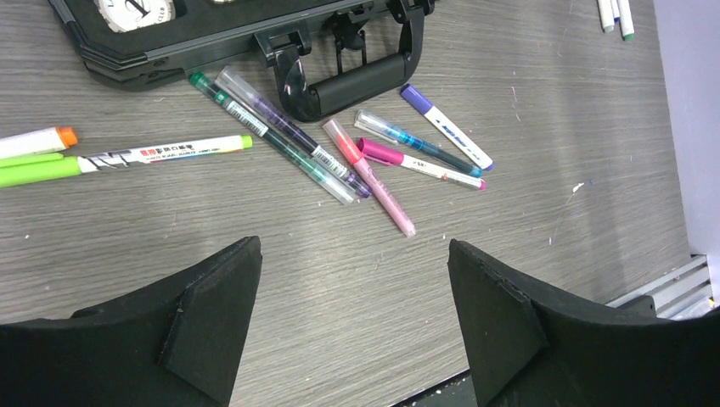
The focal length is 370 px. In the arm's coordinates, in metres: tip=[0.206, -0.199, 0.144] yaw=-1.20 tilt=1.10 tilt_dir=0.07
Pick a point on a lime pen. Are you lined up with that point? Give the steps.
Lime pen: at (25, 169)
Going straight down, the gripper lands at: (264, 253)
Gap right in the picture: about -0.132 m
Gap up in the picture: about 0.043 m
Picture right, in the arm's axes = (cos(yaw), sin(yaw)) = (cos(-1.20), sin(-1.20)) = (0.362, -0.932)
Picture up, in the arm's axes = (-sin(yaw), cos(yaw)) = (0.932, 0.362)
Move = gap right * picture right + gap up * picture up = -0.132 * (0.362, -0.932) + 0.043 * (0.932, 0.362) = (-0.008, 0.139) m
New position = tip + move = (0.206, -0.199) + (-0.008, 0.139) = (0.198, -0.060) m
Length of the move = sqrt((-0.008)^2 + 0.139^2) = 0.139 m
Lined up (within 0.02 m)? 0.139 >= 0.02, so no
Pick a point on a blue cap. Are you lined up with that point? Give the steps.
Blue cap: at (411, 95)
Going straight down, the gripper lands at: (264, 253)
Gap right in the picture: about 0.121 m
Gap up in the picture: about 0.140 m
Picture right, in the arm's axes = (cos(yaw), sin(yaw)) = (cos(-1.20), sin(-1.20)) = (0.362, -0.932)
Picture up, in the arm's axes = (-sin(yaw), cos(yaw)) = (0.932, 0.362)
Move = gap right * picture right + gap up * picture up = 0.121 * (0.362, -0.932) + 0.140 * (0.932, 0.362) = (0.174, -0.062) m
New position = tip + move = (0.206, -0.199) + (0.174, -0.062) = (0.380, -0.261) m
Length of the move = sqrt(0.174^2 + (-0.062)^2) = 0.185 m
Lined up (within 0.02 m)? 0.185 >= 0.02, so no
